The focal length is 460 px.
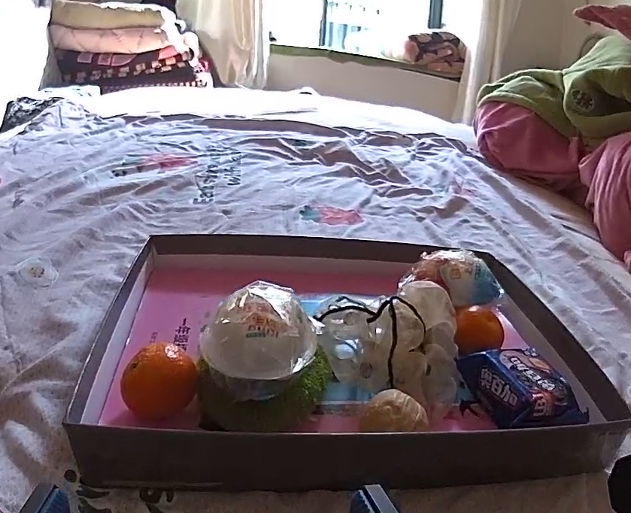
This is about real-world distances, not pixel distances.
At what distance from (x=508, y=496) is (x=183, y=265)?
0.961 ft

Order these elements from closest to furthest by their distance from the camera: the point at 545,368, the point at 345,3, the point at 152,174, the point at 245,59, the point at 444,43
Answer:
the point at 545,368 < the point at 152,174 < the point at 245,59 < the point at 444,43 < the point at 345,3

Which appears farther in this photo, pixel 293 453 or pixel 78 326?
pixel 78 326

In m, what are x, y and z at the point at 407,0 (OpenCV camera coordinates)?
(0.832, -2.096, 3.321)

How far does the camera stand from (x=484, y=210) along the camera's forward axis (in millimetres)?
630

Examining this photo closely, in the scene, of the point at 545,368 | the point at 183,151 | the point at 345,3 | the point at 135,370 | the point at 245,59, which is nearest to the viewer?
the point at 135,370

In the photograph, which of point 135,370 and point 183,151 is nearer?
point 135,370

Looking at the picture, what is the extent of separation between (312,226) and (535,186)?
2.195 ft

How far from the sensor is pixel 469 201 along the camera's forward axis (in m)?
0.645

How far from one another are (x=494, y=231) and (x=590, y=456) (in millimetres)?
396

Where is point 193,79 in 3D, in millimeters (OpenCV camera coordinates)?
(-470, -776, 1842)

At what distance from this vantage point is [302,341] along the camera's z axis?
206 mm

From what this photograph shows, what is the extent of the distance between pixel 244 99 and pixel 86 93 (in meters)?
0.522

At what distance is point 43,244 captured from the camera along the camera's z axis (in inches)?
14.61

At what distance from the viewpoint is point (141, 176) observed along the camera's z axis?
0.578 m

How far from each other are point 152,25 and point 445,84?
1982 millimetres

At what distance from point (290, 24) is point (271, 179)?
10.190 ft

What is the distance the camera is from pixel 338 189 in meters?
0.609

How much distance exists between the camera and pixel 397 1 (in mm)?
3325

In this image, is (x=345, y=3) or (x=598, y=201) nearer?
(x=598, y=201)

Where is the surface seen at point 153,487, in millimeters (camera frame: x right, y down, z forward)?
(-69, 99, 174)

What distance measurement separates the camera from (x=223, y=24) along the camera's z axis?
7.826 ft

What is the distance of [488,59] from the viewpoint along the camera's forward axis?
9.011 ft
